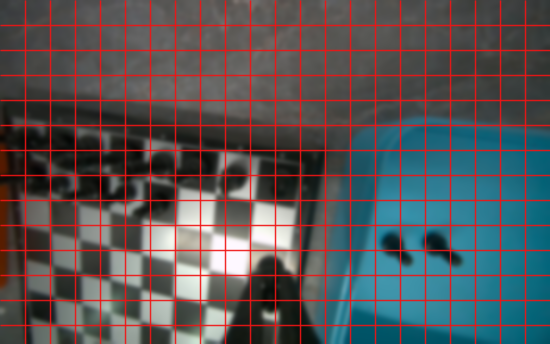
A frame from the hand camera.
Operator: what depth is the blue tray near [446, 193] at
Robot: 14.3 centimetres
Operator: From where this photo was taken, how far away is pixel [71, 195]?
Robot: 14.7 centimetres
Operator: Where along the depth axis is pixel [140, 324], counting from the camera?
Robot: 18.2 centimetres
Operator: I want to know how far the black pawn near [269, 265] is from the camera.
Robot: 9.8 centimetres
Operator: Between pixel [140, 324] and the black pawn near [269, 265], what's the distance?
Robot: 17.3 centimetres
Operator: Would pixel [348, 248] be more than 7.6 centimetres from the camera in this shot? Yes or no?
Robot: Yes
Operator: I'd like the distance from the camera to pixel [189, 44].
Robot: 15.5 centimetres
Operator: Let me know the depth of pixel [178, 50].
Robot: 15.7 centimetres
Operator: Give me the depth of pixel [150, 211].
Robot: 14.9 centimetres
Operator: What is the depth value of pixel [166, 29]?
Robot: 15.6 centimetres
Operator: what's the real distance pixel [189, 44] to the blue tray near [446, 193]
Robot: 22.6 centimetres
